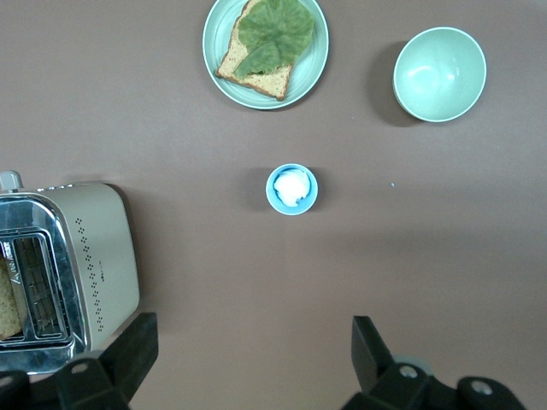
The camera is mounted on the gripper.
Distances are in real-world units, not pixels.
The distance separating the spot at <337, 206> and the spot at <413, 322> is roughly 0.261 metres.
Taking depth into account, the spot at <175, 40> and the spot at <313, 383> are 0.671 metres apart.
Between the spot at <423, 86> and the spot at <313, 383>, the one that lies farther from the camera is the spot at <313, 383>.
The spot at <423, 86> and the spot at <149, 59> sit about 0.457 metres from each other.
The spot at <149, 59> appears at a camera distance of 0.556 metres.
